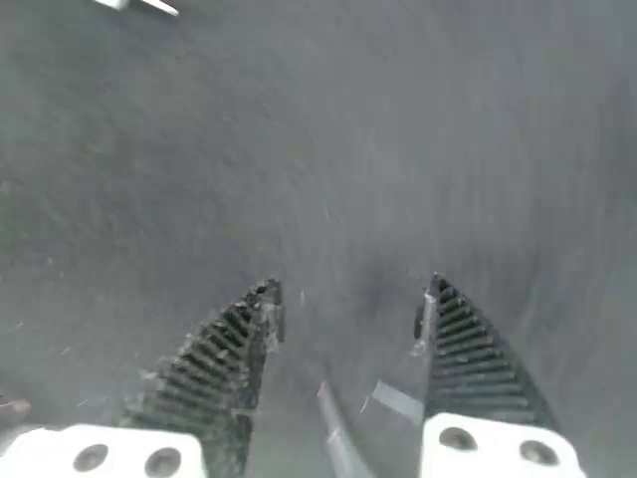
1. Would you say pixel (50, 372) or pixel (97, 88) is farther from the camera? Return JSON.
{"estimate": "pixel (50, 372)"}
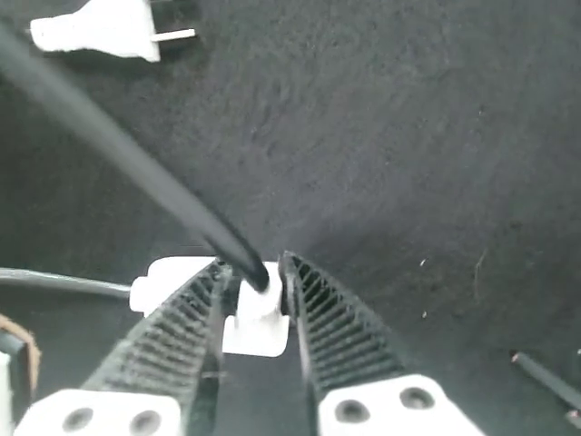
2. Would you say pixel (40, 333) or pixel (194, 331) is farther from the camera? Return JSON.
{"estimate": "pixel (40, 333)"}
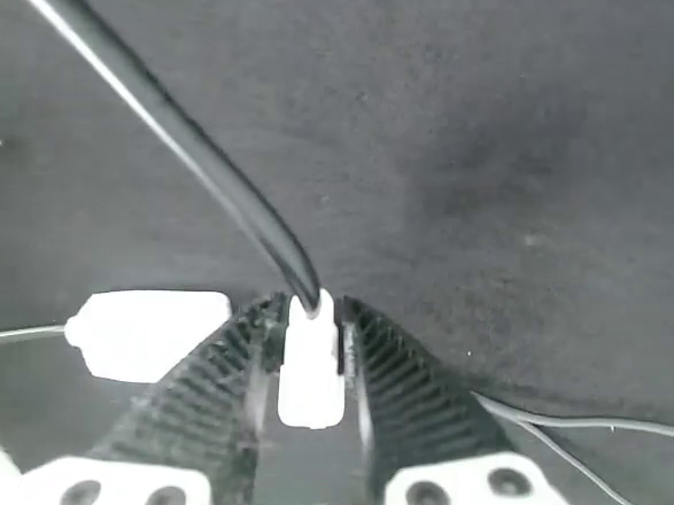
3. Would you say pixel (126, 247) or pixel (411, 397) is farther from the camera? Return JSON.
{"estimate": "pixel (126, 247)"}
